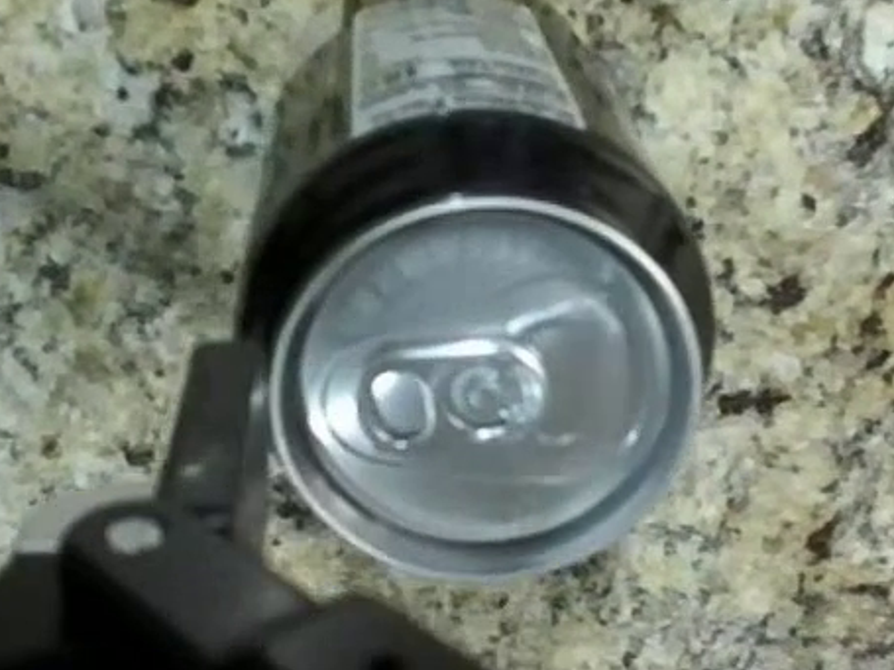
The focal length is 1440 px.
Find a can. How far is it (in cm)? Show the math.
Pixel: (478, 327)
Endpoints: (251, 231), (714, 323)
Apparent size = sqrt((714 - 251)**2 + (323 - 231)**2) = 472 px
True size ~ 6.3 cm
Depth = focal length * true size / apparent size = 1440 * 6.3 / 472 = 19.2 cm
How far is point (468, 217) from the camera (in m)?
0.18
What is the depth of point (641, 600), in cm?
35.0
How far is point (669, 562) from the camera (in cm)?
34.6
